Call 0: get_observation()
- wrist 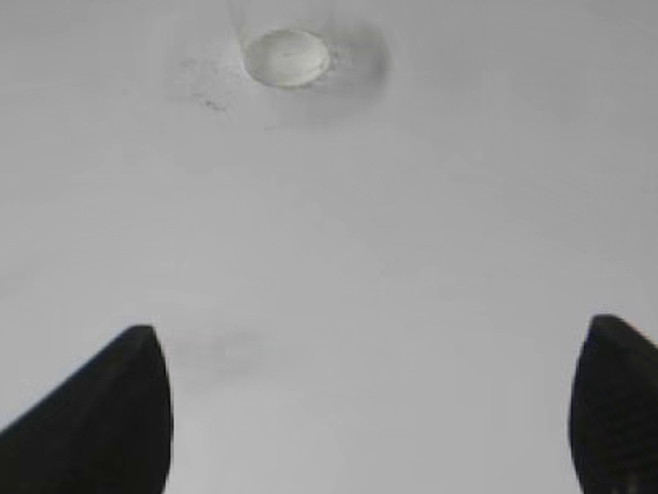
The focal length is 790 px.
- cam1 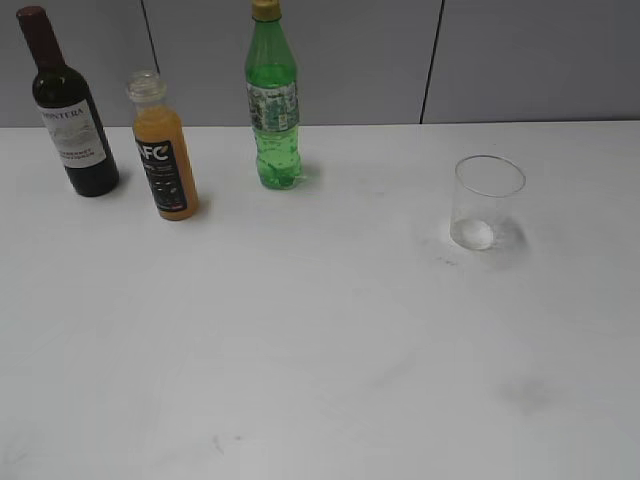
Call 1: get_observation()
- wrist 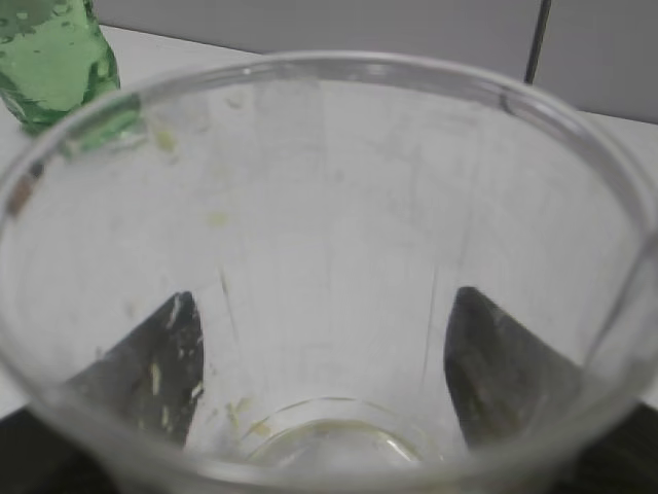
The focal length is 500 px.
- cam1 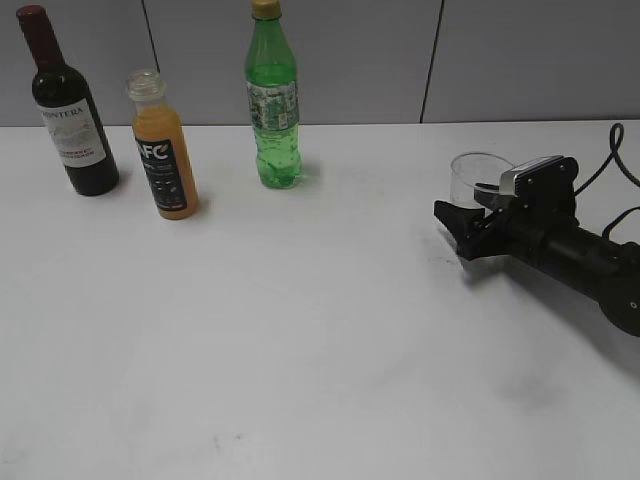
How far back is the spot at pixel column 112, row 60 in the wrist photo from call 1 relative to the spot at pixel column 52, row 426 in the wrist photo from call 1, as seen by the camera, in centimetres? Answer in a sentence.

I'd say 20.2 cm.

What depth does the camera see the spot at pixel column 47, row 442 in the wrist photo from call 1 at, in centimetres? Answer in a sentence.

The spot at pixel column 47, row 442 in the wrist photo from call 1 sits about 6.4 cm away.

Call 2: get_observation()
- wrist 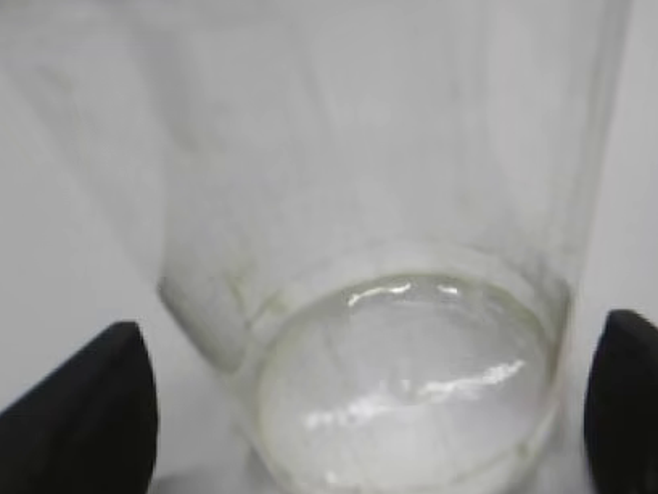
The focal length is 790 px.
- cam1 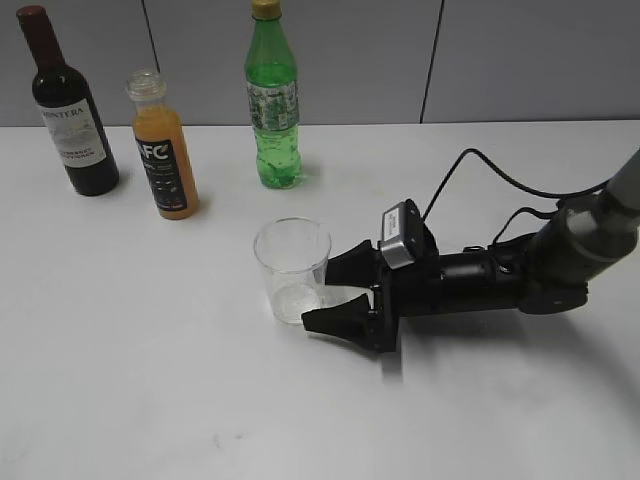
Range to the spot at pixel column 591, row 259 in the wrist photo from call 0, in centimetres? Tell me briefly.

38.4 cm, roughly.

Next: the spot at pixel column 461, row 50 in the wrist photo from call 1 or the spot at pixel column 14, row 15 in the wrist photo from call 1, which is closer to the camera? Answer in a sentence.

It's the spot at pixel column 14, row 15 in the wrist photo from call 1.

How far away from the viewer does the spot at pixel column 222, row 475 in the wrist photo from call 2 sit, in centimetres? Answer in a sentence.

That's 12.5 cm.

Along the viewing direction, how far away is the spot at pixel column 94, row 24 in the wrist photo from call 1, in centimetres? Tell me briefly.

Somewhere near 25.9 cm.

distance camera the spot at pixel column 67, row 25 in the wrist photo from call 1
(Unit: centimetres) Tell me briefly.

24.6 cm or so.

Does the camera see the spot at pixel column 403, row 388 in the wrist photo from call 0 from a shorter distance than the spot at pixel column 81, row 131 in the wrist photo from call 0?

yep

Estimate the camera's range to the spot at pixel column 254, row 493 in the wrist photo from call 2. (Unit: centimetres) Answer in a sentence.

The spot at pixel column 254, row 493 in the wrist photo from call 2 sits about 12.1 cm away.

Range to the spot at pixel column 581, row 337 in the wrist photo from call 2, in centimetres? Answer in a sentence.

The camera is 13.0 cm from the spot at pixel column 581, row 337 in the wrist photo from call 2.

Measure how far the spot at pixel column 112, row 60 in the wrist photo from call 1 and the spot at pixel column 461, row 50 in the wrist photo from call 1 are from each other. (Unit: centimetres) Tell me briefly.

Around 19.2 cm, point to point.

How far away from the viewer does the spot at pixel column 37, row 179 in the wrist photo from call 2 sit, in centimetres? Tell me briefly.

Approximately 20.8 cm.

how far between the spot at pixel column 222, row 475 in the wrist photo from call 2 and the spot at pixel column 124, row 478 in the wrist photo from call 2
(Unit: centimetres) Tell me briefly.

Approximately 1.9 cm.

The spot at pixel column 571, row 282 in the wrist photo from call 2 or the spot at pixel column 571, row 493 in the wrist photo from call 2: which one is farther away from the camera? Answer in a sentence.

That would be the spot at pixel column 571, row 282 in the wrist photo from call 2.

